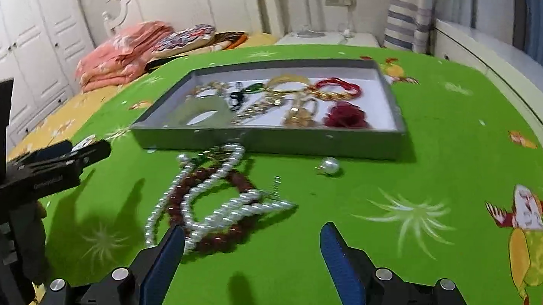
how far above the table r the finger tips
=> 1 in
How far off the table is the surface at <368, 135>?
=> 1 in
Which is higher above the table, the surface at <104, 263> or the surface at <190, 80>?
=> the surface at <190, 80>
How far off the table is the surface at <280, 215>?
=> 0 in
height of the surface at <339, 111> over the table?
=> 1 in
